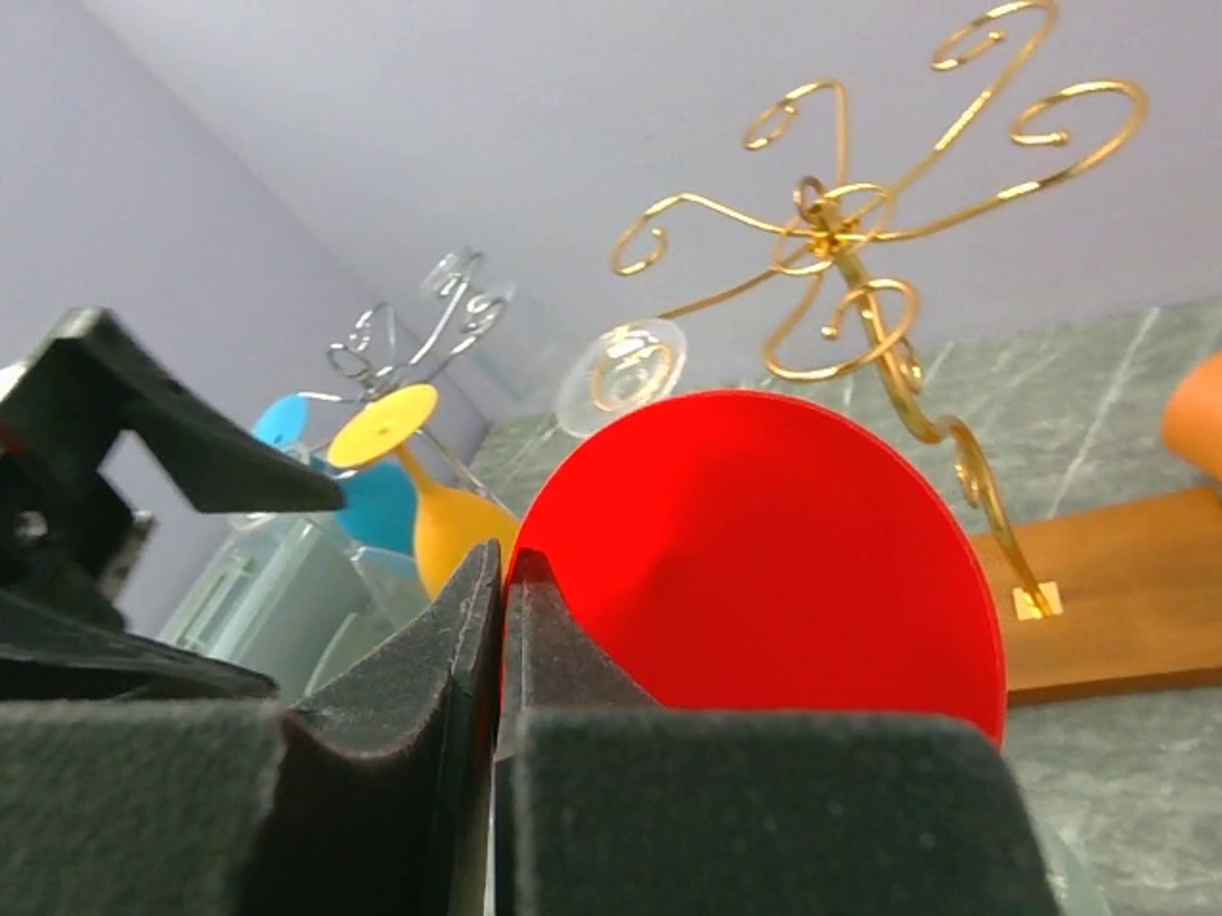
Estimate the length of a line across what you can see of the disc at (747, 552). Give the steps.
Actual span: about 7.8 cm
Opposite edges: (523, 529), (984, 577)
Apparent span = sqrt((984 - 523)^2 + (577 - 529)^2) = 463 px
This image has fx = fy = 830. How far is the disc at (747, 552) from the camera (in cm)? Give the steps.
Depth = focal length * actual span / apparent span = 830 * 7.8 / 463 = 14.0 cm
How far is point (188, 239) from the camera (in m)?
0.94
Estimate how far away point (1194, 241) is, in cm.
58.1
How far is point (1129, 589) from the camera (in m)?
0.49
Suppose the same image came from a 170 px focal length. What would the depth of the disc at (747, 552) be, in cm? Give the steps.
Depth = focal length * actual span / apparent span = 170 * 7.8 / 463 = 2.9 cm
